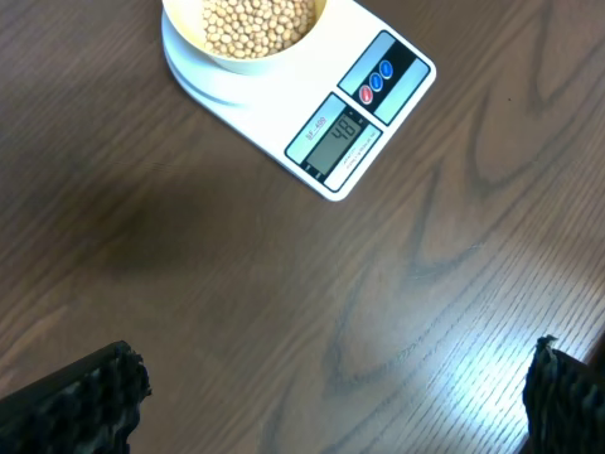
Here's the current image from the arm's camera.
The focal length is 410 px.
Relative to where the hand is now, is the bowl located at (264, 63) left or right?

Left.

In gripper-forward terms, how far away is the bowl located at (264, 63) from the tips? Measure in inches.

9.4 in.

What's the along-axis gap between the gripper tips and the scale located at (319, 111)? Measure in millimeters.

279 mm.

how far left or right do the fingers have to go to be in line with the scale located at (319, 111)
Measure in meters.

Left 0.017 m.

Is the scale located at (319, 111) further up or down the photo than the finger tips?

Up.

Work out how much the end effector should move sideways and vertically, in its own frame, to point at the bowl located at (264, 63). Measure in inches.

Left 2.1 in; up 1.9 in.

